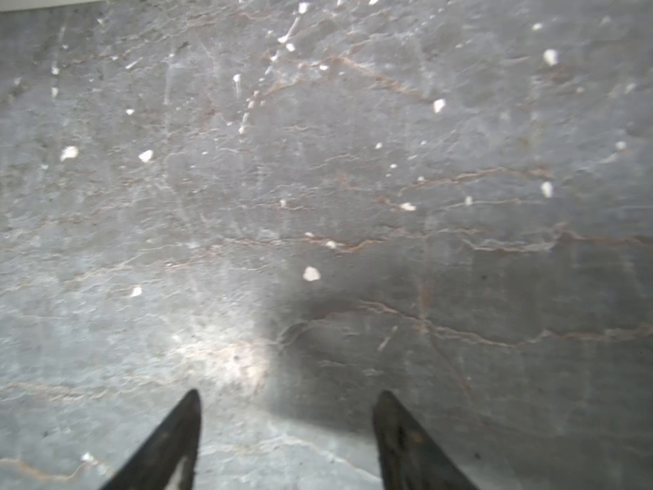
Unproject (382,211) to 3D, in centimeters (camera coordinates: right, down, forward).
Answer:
(2.6, -1.5, 13.8)

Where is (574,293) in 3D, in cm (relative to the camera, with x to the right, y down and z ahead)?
(10.6, 2.0, 13.3)

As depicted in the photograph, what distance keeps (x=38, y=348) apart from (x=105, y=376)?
47mm

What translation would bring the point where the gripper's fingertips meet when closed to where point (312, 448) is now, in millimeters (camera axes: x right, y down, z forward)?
(4, 42, 40)

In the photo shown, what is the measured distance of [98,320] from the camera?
14.1cm

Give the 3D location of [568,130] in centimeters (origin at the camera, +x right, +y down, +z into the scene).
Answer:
(10.6, -4.7, 13.6)

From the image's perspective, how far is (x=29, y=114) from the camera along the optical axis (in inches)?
5.85

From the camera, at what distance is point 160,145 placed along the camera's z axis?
14.4 centimetres

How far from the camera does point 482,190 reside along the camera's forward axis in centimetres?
13.7

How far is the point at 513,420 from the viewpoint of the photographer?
0.432 feet

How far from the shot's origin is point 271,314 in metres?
0.138

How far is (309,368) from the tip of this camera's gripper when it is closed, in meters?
0.042

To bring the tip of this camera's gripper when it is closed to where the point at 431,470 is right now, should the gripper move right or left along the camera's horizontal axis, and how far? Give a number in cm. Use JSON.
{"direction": "right", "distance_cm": 3.5}

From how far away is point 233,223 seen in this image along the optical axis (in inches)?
5.54

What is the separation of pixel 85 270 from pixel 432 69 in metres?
0.211

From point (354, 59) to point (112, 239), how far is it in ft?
0.526

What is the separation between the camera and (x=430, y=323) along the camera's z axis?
135mm

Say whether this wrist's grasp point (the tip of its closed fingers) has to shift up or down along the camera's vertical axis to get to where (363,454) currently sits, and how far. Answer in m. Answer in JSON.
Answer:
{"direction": "down", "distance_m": 0.042}

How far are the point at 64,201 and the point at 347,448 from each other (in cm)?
20.2

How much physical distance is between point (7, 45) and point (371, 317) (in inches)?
10.70

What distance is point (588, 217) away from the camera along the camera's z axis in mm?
134

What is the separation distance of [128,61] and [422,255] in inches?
7.54
